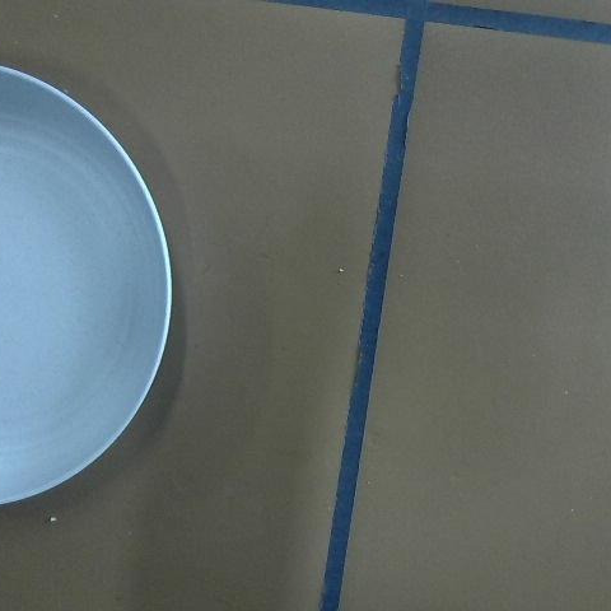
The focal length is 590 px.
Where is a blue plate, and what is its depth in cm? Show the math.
Location: (66, 264)
Endpoints: (65, 96), (65, 479)
Apparent size = 479 - 96 = 383 px
Actual size ~ 19.4 cm
Distance = focal length * actual size / apparent size = 590 * 19.4 / 383 = 29.9 cm
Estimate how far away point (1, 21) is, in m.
0.32
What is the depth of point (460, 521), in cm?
32.2
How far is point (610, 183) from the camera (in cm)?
31.0
